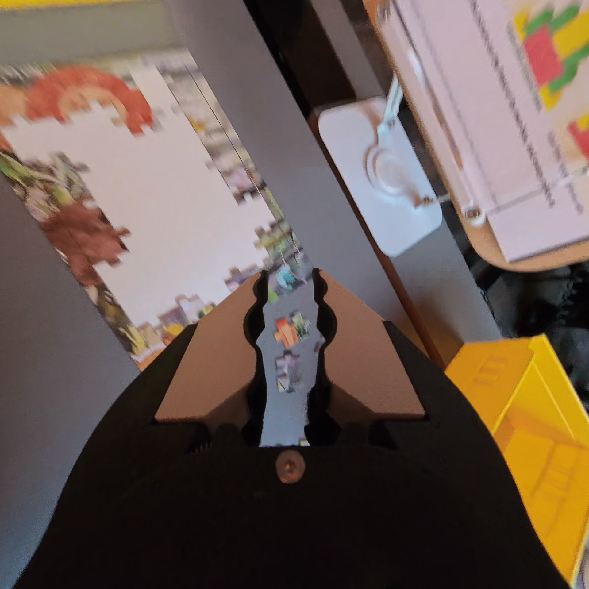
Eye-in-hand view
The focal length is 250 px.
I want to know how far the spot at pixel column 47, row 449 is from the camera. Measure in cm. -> 20
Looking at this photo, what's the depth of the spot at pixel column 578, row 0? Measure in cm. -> 17
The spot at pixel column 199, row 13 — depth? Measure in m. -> 0.30
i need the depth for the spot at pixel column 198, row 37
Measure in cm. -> 29
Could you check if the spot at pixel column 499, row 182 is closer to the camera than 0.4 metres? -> yep
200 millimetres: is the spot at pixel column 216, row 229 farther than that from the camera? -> yep
